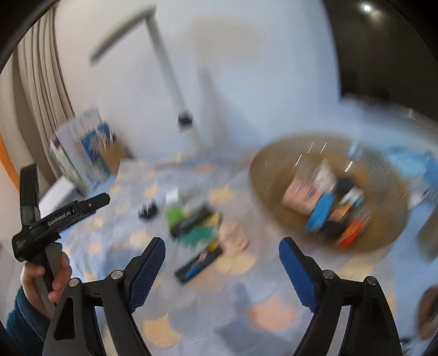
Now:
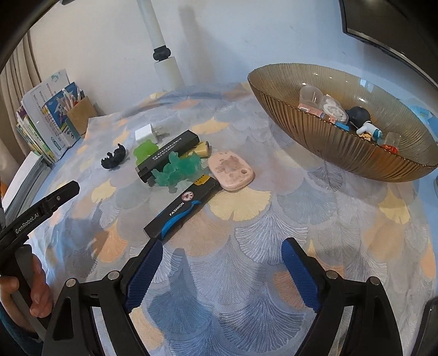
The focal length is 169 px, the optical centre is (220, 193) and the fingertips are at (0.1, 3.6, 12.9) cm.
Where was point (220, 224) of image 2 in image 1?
[221, 276]
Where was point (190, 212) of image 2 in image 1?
[203, 267]
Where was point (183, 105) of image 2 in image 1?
[203, 169]
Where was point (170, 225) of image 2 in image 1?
[190, 274]
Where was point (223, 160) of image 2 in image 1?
[229, 230]
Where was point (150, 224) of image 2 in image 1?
[177, 270]
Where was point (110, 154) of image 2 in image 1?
[144, 206]
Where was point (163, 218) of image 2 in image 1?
[186, 269]
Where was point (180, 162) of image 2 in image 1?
[199, 231]
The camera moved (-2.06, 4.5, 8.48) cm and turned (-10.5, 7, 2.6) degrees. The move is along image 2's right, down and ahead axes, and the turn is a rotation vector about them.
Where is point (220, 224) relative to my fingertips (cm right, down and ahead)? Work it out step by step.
Same point in image 1: (221, 276)
Lens distortion: too large to triangulate
Depth by eye ~ 13.9 cm
Right of the camera = (x - centre x) * depth / focal length = (220 - 220) * 13.9 / 169 = 0.0 cm
Down from the camera = (y - centre y) * depth / focal length = (224 - 193) * 13.9 / 169 = 2.5 cm
Offset = (right, down, depth) - fingertips = (0.0, 2.5, 13.9) - (0.1, 3.6, 12.9) = (-0.1, -1.1, 1.0) cm
Between the fingers? maybe
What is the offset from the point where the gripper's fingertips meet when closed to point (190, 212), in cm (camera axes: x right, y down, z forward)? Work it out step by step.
Same point in image 1: (203, 267)
Lens distortion: too large to triangulate
Depth by eye ~ 14.7 cm
Right of the camera = (x - centre x) * depth / focal length = (190 - 220) * 14.7 / 169 = -2.6 cm
Down from the camera = (y - centre y) * depth / focal length = (212 - 193) * 14.7 / 169 = 1.7 cm
Offset = (right, down, depth) - fingertips = (-2.6, 1.7, 14.7) - (0.1, 3.6, 12.9) = (-2.7, -1.9, 1.8) cm
Between the fingers? no
